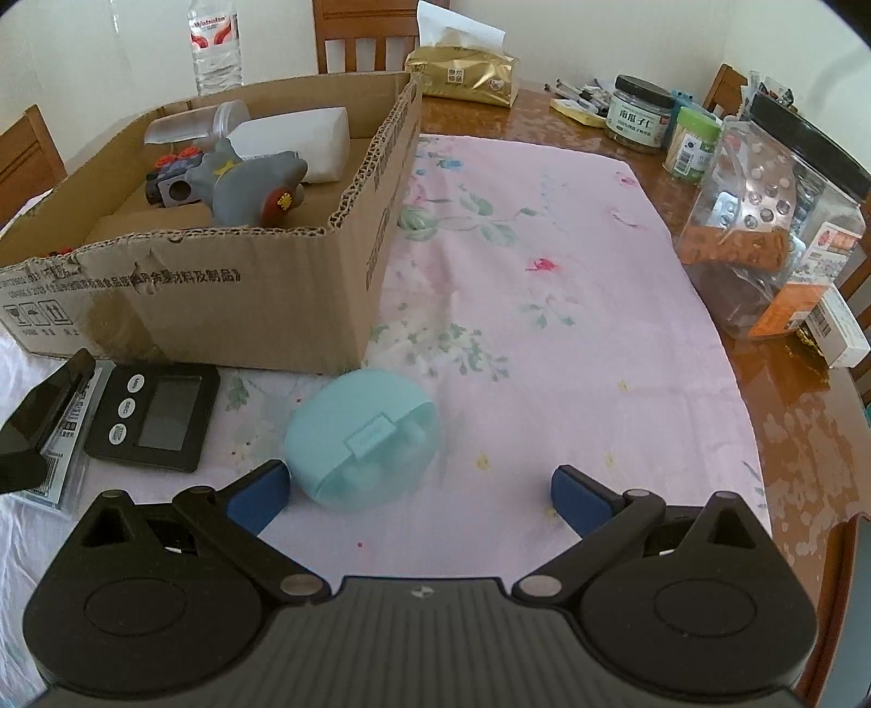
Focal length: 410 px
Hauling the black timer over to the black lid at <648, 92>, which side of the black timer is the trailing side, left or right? left
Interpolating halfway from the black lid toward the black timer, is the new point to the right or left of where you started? left
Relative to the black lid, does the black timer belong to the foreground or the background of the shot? the foreground
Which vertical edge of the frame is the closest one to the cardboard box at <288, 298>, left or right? left
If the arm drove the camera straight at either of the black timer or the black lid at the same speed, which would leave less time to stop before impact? the black timer
